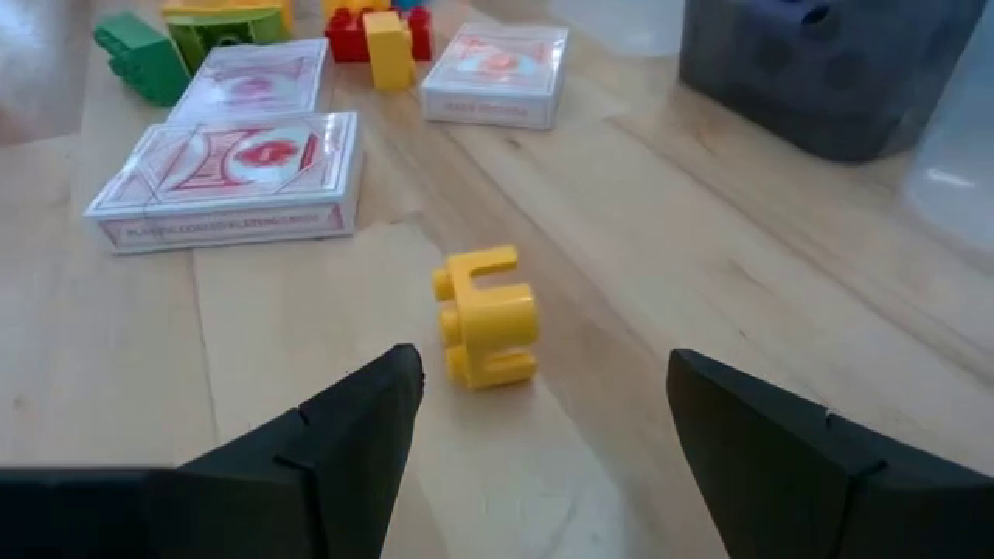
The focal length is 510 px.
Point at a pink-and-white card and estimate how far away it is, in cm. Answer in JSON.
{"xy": [257, 79], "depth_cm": 25.7}
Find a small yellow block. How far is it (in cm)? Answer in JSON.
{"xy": [389, 33], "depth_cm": 26.9}
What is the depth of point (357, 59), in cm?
31.6
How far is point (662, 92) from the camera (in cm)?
28.5
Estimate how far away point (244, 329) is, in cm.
16.3
